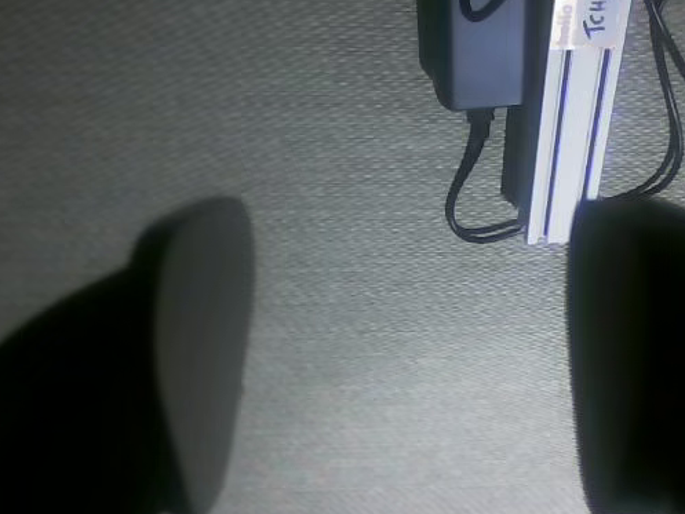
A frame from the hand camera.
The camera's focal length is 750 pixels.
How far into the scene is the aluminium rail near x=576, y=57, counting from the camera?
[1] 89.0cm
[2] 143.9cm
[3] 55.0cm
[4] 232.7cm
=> 3
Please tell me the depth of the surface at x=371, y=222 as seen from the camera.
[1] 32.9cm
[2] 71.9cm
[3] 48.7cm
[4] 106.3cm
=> 2
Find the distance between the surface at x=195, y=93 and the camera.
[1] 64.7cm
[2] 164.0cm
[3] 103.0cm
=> 1
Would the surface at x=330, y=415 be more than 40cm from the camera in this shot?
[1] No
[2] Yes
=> 2
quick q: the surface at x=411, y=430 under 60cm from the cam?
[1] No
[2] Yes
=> 1
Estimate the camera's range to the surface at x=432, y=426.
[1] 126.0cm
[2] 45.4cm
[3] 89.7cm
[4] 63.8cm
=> 3
